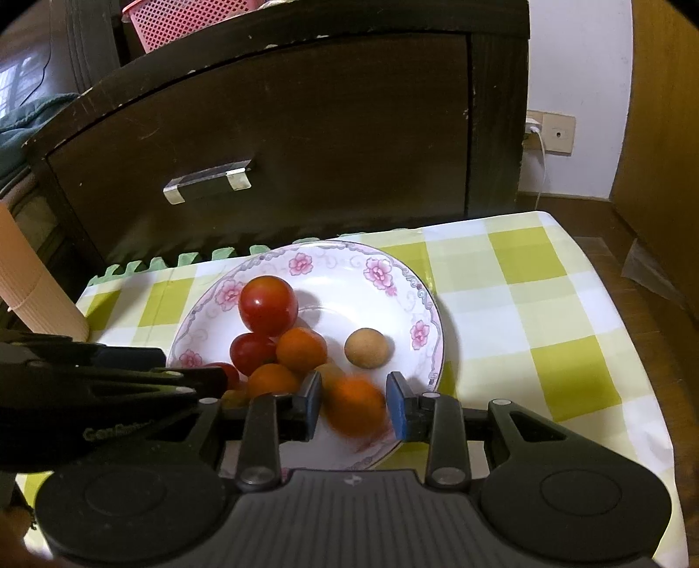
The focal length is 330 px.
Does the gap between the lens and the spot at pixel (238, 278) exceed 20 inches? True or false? False
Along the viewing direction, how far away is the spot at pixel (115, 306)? Around 297 millimetres.
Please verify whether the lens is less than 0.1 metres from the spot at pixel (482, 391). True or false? False
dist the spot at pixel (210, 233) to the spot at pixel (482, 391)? They're about 290 millimetres apart.
